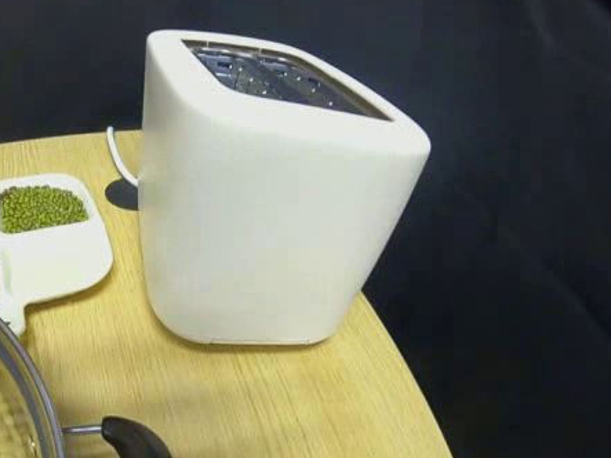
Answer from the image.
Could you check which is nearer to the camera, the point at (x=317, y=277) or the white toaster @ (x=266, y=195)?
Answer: the white toaster @ (x=266, y=195)
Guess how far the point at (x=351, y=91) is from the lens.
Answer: approx. 0.261 m
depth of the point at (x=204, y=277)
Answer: approx. 0.216 m
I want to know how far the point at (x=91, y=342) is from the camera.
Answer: approx. 0.227 m
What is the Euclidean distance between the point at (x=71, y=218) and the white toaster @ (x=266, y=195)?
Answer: approx. 0.198 m
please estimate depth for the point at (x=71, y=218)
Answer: approx. 0.309 m
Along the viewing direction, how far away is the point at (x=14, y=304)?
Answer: approx. 0.215 m
